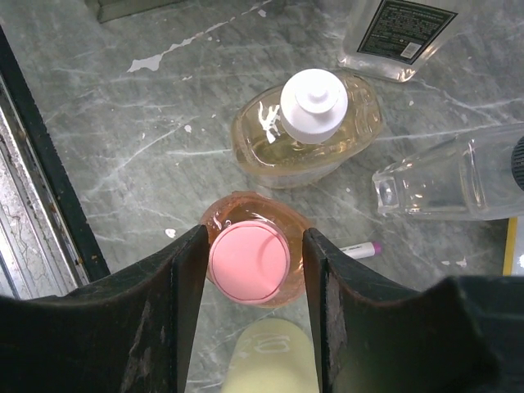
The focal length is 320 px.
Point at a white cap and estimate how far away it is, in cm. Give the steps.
Pixel: (311, 123)
Opposite edges: (313, 69), (313, 143)
Span in the image = 143 - 69 = 74 px
Actual span ≈ 3.4 cm
Distance from the camera = focal length * actual span / span in the image = 320 * 3.4 / 74 = 14.7 cm
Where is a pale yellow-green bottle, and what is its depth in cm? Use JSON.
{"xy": [270, 360], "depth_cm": 22.0}
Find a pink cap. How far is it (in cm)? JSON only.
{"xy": [248, 260], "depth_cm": 11.6}
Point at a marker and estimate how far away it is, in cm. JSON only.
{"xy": [356, 248], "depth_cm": 30.6}
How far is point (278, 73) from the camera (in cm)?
32.7
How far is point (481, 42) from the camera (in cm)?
32.2
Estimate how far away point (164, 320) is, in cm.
7.8
